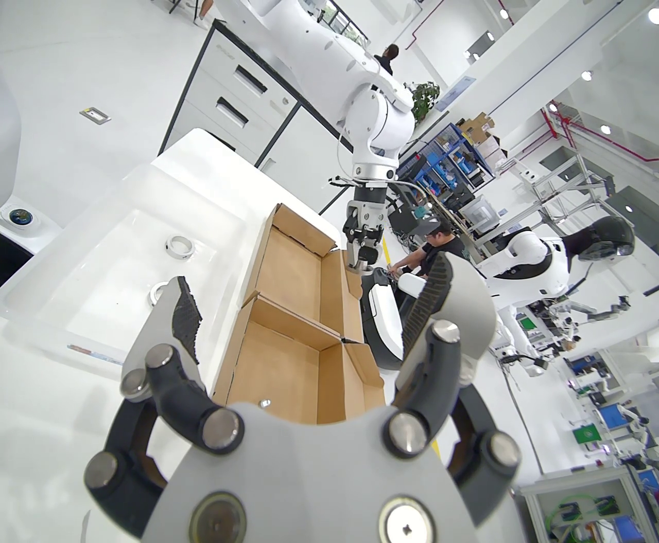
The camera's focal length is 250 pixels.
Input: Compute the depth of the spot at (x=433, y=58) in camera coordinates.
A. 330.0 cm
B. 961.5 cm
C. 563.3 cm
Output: C.
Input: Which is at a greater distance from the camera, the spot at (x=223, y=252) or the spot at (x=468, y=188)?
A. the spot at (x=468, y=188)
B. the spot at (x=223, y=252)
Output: A.
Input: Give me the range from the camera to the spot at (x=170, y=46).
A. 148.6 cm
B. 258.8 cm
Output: B.
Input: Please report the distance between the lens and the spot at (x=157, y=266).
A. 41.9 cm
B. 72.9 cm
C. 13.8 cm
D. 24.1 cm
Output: A.
